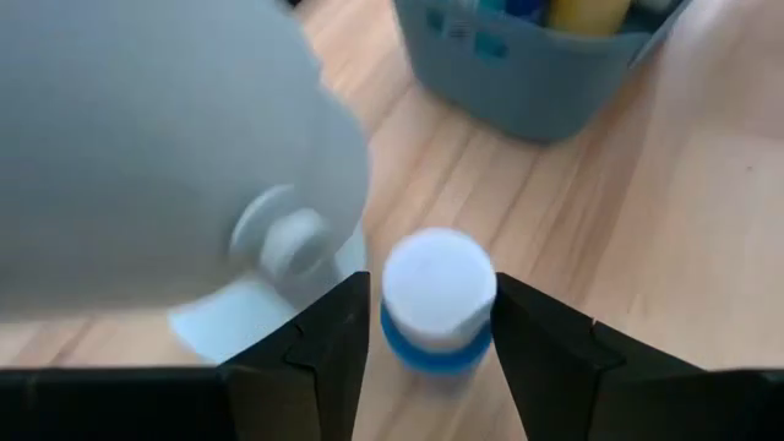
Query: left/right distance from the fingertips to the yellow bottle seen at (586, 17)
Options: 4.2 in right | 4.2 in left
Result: 4.2 in right
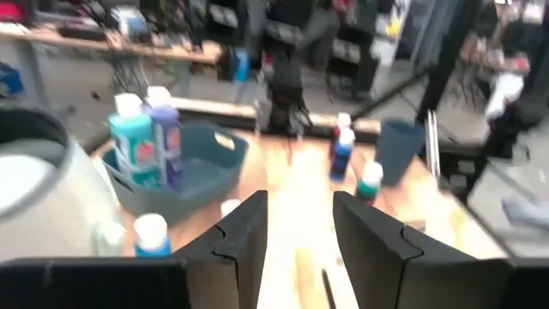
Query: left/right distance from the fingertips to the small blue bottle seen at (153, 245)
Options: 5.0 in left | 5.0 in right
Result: 5.0 in left
